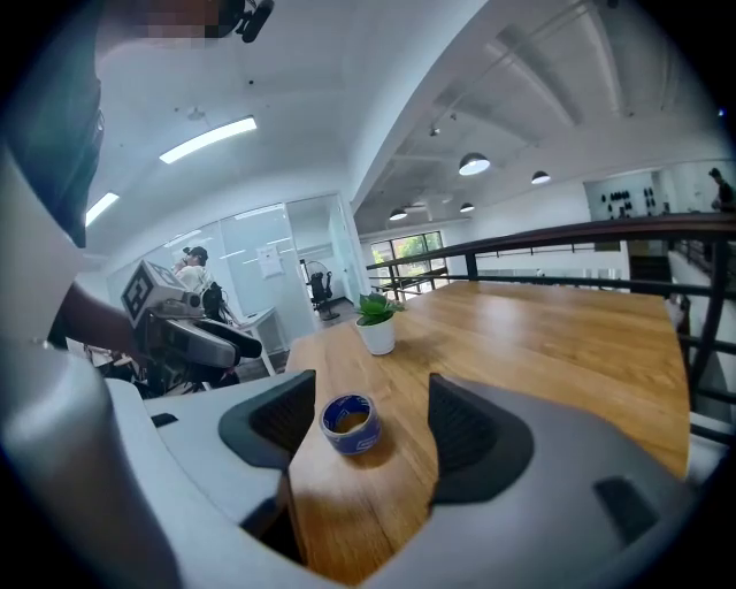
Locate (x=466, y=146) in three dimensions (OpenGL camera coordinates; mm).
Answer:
(2449, 3651, -3377)

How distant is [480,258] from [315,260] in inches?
222.99

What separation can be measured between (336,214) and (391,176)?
8.578ft

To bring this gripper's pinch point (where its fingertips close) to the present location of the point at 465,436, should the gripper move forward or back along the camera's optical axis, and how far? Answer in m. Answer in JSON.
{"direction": "back", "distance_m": 0.053}

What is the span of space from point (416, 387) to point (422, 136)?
14.860ft

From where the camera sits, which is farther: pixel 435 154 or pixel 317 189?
pixel 435 154

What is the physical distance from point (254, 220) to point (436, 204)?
5118mm

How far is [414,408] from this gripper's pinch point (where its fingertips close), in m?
0.230

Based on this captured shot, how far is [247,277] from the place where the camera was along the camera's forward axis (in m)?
2.411

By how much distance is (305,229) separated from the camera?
4.277 metres

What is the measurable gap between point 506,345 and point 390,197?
5.855 m

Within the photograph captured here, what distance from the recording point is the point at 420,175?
4.655 m

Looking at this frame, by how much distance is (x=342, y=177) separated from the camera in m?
2.728

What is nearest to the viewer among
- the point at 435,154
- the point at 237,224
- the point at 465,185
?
the point at 237,224

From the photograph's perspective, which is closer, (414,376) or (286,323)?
(414,376)

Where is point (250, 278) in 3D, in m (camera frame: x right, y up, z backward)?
(-1.890, 0.164, -2.422)

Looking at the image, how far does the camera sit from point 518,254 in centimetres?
456.0

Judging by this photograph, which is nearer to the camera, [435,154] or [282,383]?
[282,383]

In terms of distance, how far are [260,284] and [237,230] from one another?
96.3 centimetres

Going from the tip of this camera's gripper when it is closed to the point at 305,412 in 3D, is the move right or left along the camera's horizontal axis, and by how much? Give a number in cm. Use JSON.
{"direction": "left", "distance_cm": 2.7}

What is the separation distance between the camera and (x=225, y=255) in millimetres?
2273

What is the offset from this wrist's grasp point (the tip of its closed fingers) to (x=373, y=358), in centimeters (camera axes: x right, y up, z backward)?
(1.4, -13.6, -35.3)

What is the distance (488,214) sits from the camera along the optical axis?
5.200 m

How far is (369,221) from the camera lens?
5.206m

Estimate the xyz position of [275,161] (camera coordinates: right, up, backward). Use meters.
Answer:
(-1.610, 2.166, -2.347)

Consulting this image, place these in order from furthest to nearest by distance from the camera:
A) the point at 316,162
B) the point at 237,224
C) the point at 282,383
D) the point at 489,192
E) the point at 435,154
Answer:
the point at 489,192
the point at 435,154
the point at 316,162
the point at 237,224
the point at 282,383

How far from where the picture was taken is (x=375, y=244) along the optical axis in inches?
223.28
